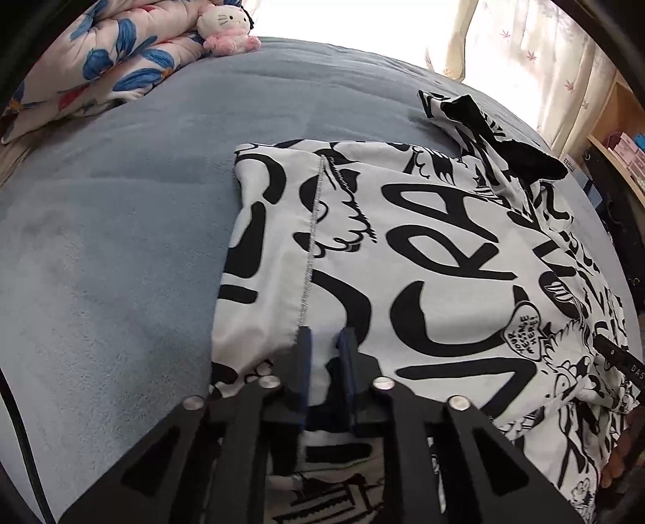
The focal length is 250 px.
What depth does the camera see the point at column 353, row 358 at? 0.094 m
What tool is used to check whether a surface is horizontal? A spirit level
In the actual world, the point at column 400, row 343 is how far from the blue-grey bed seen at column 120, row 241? 0.193 m
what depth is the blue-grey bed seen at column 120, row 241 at 0.133 m
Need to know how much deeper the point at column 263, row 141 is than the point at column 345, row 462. 0.147 m
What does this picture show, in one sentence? A robot-style gripper is over a black-and-white printed garment on a bed, with another black gripper partly visible at the right edge.
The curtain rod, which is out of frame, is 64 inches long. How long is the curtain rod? 64 inches
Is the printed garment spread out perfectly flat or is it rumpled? It's rumpled, with the right side bunched up.
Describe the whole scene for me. A black gripper reaches over a bed with a plain blue-grey cover, where a white garment with bold black lettering and doodles is lying. A patterned blanket and a small pink and white plush toy sit at the far left. Behind the bed there's a bright window with light curtains, and some shelving is on the right.
